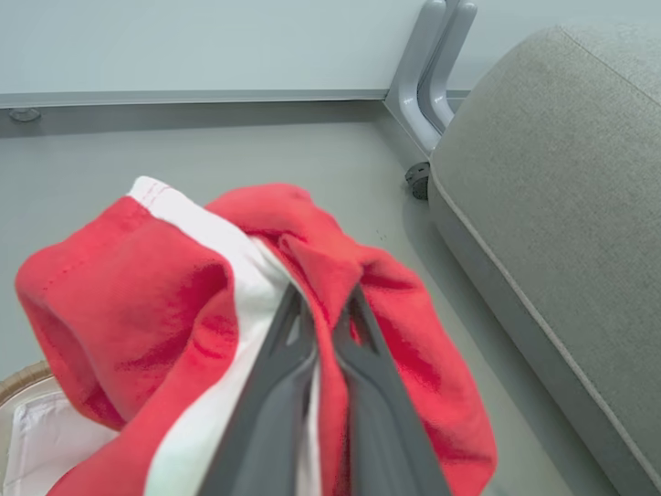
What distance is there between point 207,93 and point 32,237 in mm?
302

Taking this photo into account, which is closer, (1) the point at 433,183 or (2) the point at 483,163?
(2) the point at 483,163

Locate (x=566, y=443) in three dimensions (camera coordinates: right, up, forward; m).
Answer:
(0.282, -0.233, 0.527)

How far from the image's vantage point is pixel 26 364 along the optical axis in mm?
410

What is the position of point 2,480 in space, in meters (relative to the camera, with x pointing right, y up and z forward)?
(-0.211, -0.149, 0.265)

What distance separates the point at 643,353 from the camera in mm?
391

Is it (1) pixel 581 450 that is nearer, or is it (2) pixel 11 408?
(2) pixel 11 408

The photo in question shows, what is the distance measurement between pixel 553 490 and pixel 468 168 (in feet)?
1.23

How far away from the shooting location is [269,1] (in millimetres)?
572

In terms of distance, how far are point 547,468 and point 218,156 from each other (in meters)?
0.59

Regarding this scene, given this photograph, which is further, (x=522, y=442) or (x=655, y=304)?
(x=522, y=442)

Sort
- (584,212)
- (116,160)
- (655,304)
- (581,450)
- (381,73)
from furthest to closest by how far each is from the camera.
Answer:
(381,73) → (116,160) → (581,450) → (584,212) → (655,304)

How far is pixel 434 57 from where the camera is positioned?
76.0cm

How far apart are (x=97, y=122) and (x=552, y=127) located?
593mm

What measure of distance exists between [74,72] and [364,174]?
43.3 centimetres

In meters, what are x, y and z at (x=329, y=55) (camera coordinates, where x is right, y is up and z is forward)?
(-0.001, 0.288, 0.672)

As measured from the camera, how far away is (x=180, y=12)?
0.53 meters

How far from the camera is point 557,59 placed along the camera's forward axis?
0.45 meters

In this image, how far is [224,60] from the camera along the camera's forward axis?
1.991ft

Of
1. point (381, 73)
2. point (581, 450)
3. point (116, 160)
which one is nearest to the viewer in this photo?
point (581, 450)

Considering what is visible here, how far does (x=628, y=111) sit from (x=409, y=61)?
0.41 meters

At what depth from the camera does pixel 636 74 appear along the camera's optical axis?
40.7 centimetres

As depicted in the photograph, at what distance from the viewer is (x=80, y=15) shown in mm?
487
